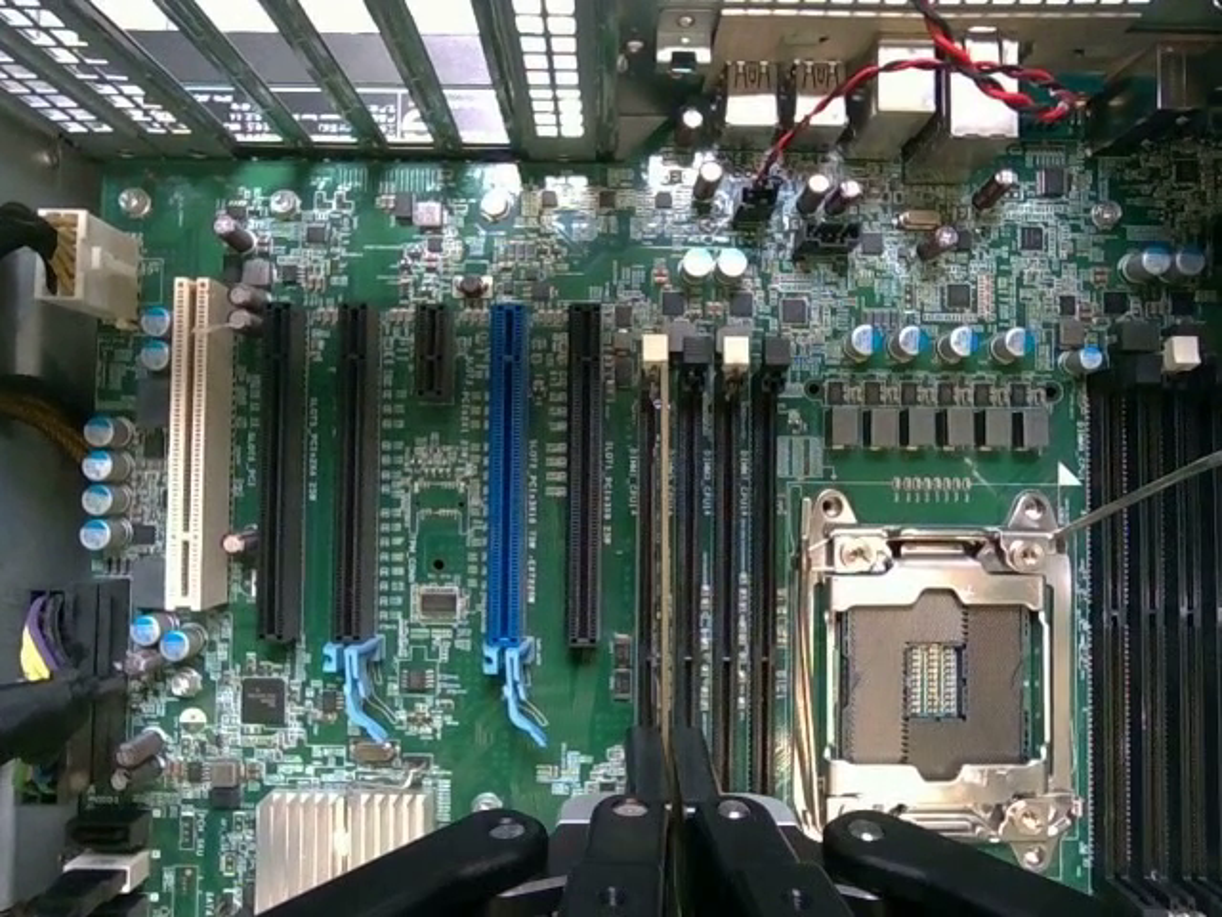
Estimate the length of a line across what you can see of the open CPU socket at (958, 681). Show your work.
Actual size ≈ 7.6 cm
Endpoints: (797, 681), (1072, 681)
Size in pixels = 1072 − 797 = 275 px
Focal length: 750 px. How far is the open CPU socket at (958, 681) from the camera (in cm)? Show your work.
Depth = focal length × actual size / size in pixels = 750 × 7.6 / 275 = 20.7 cm
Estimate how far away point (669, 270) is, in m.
0.209
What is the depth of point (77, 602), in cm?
18.7
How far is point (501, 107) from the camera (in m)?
0.182
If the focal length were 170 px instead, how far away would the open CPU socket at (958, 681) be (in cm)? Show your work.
Depth = focal length × actual size / size in pixels = 170 × 7.6 / 275 = 4.7 cm
